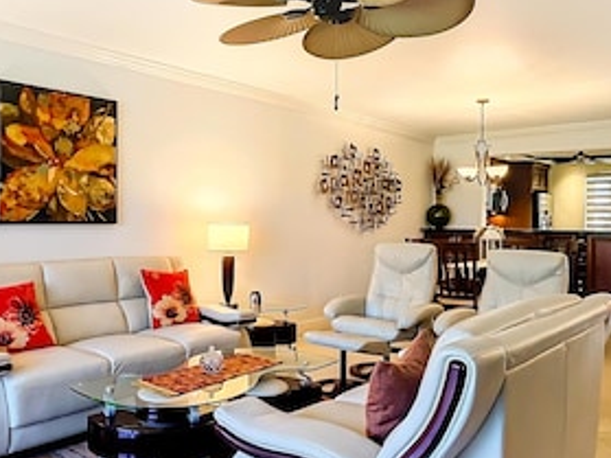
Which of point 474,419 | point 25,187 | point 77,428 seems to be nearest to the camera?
point 474,419

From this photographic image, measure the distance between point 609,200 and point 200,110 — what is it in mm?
6461

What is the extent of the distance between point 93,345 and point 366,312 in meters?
2.29

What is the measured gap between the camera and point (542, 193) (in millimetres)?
8999

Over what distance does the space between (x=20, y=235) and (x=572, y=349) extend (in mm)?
3387

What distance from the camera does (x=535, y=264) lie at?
4522 mm

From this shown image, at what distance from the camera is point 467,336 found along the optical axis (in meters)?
1.49

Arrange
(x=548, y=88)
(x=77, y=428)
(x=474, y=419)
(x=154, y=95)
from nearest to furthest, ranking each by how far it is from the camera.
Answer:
(x=474, y=419) → (x=77, y=428) → (x=154, y=95) → (x=548, y=88)

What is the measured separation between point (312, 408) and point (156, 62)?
331 centimetres

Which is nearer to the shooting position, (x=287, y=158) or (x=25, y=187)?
(x=25, y=187)

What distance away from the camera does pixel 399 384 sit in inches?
69.3

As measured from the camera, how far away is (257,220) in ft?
18.9

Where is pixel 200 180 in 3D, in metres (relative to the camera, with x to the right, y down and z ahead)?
(-0.94, -0.42, 5.17)

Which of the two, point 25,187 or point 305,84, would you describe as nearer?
point 25,187

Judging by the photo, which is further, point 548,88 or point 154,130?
point 548,88

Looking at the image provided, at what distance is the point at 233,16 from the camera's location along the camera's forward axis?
3.74 meters

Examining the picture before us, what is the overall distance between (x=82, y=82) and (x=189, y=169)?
1182 mm

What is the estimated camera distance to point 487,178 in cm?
752

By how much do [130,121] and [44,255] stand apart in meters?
1.22

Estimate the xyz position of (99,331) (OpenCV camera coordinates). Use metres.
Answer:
(-1.36, 0.67, 3.83)

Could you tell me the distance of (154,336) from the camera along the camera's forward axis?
3.75 m

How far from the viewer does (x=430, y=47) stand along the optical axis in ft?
14.4

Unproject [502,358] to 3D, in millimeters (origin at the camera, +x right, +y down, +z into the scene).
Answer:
(455, 304, 1472)
